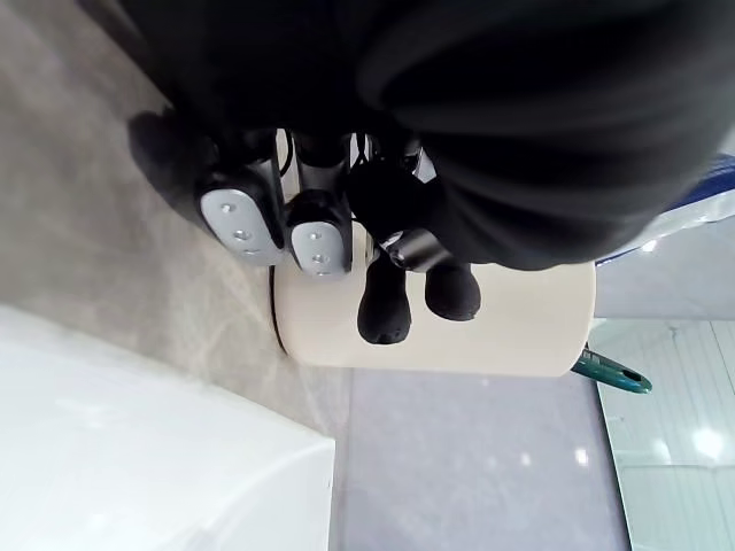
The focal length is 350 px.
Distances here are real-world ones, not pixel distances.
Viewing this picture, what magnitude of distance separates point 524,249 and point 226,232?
80mm

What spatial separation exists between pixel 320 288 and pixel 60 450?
0.325 ft

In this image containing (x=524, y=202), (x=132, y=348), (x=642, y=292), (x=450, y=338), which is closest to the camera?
(x=524, y=202)

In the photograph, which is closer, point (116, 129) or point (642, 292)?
point (116, 129)

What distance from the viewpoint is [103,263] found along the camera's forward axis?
8.0 cm

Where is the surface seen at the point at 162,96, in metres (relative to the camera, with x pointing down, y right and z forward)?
(-0.050, -0.056, 0.092)

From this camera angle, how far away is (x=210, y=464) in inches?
5.01

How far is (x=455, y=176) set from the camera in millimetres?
64

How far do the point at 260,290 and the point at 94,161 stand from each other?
8.6 centimetres

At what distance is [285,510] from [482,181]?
0.217 m

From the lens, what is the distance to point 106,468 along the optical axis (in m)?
0.088

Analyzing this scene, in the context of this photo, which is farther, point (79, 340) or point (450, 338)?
point (450, 338)

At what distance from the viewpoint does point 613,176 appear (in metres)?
0.054

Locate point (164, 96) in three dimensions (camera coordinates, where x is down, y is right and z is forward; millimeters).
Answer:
(-51, -56, 92)

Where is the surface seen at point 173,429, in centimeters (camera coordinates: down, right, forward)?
(4.4, -6.2, 10.8)

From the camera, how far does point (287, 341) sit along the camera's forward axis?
0.174 m

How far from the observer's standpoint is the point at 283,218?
0.352 feet

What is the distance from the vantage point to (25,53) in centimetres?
6.0

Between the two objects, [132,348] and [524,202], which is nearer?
[524,202]

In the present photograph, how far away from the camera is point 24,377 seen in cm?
6.7

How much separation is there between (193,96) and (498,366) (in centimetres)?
15.1

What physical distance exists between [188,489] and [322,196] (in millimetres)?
108

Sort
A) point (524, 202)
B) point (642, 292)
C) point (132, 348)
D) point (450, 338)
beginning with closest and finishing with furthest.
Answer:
point (524, 202) → point (132, 348) → point (450, 338) → point (642, 292)
